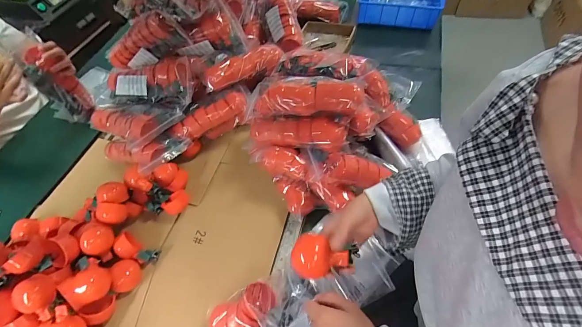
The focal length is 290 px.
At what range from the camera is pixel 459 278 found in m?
0.277

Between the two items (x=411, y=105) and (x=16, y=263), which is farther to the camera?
(x=411, y=105)

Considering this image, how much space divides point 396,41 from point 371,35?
0.095 meters

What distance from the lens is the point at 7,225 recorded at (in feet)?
2.565

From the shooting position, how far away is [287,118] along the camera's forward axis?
2.174 ft

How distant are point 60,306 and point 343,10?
4.123ft

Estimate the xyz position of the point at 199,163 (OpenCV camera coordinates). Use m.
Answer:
(-0.253, 0.001, 0.807)

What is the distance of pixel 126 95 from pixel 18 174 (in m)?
0.463

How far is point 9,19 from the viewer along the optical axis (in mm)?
1678

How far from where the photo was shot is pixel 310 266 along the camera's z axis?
1.414 feet

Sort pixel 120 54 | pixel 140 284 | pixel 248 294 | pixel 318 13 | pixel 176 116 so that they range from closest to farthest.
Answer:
pixel 248 294
pixel 140 284
pixel 176 116
pixel 120 54
pixel 318 13

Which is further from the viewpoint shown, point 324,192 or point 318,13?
point 318,13

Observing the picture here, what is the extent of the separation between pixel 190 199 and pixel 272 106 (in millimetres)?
316

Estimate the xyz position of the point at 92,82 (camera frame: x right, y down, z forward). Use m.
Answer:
(-0.785, -0.321, 1.153)

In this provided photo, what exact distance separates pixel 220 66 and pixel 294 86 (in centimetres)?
28.0

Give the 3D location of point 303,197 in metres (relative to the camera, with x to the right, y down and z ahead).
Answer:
(0.028, 0.077, 0.665)

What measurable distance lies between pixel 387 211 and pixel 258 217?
343 millimetres

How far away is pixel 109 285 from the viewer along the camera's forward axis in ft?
1.912

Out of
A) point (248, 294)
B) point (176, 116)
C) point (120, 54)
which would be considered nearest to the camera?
point (248, 294)

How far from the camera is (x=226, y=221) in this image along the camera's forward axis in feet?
2.341

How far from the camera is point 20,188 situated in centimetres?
85.2

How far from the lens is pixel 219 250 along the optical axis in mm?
693

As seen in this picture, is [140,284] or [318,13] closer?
[140,284]
